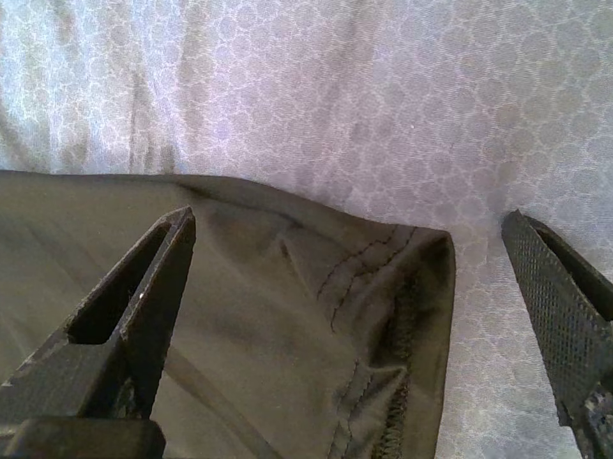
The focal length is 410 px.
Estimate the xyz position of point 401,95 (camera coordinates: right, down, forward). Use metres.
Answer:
(0.030, -0.043, 0.131)

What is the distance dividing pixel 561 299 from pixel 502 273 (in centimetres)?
4.4

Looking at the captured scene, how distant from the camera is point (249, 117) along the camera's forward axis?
0.150 meters

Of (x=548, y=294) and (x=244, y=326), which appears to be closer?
(x=548, y=294)

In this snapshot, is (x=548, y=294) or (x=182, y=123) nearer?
(x=548, y=294)

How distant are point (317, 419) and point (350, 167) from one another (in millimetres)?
90

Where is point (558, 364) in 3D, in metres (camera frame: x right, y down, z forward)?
(0.054, 0.029, 0.087)

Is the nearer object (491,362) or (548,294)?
(548,294)

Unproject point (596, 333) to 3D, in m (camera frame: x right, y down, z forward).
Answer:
(0.052, 0.019, 0.073)

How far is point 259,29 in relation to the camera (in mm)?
143

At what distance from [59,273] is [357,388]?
14.1 centimetres

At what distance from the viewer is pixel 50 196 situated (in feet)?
0.620

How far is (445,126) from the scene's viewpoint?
128 mm

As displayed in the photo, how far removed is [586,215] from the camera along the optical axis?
118mm

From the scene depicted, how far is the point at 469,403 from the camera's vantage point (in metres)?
0.140

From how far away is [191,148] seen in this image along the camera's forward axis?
0.162m

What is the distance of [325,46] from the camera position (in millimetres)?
136

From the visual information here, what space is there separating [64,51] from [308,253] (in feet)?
0.460

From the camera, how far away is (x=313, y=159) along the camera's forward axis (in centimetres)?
14.5

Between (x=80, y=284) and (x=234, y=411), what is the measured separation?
0.088 meters

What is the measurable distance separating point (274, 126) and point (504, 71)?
0.248ft
